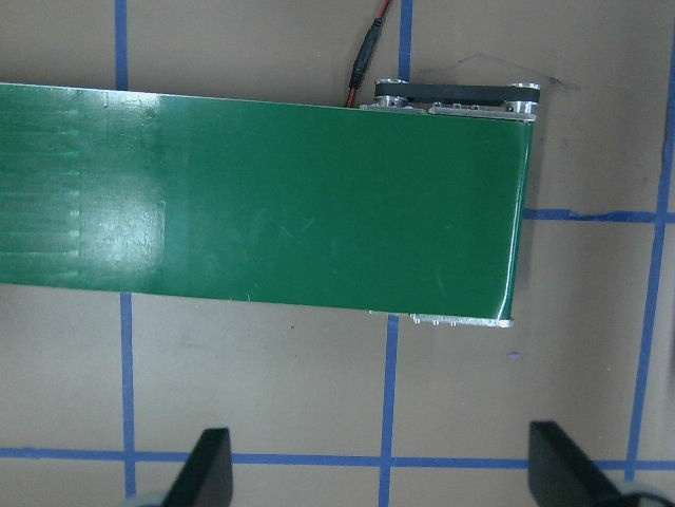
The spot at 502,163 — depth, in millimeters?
368 millimeters or so.

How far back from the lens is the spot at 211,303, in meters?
Estimated at 0.449 meters.

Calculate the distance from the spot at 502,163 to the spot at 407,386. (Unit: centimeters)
The distance is about 22.4 centimeters.

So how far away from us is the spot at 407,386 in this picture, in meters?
Roughly 0.462 meters from the viewpoint.

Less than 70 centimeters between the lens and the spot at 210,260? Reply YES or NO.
YES

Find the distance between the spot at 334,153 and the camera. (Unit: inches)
The depth is 14.4 inches.

